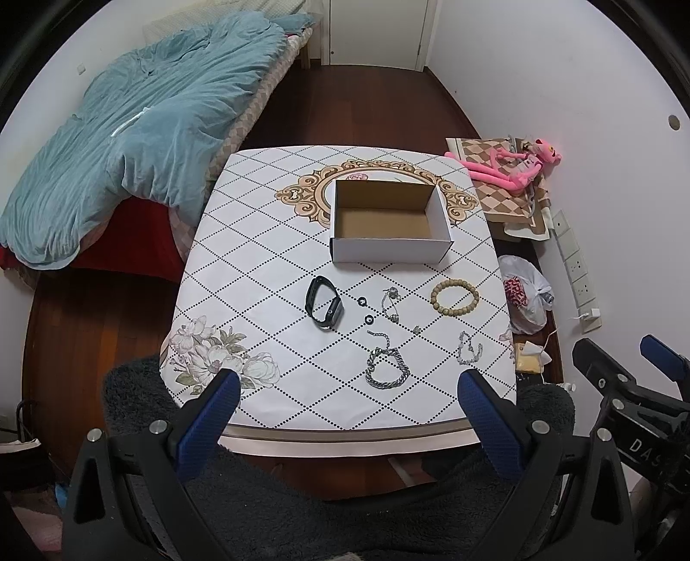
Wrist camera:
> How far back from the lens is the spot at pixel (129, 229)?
Approximately 49.1 cm.
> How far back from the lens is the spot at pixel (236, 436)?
Approximately 31.4 cm.
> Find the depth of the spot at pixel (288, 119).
Approximately 129.7 cm.
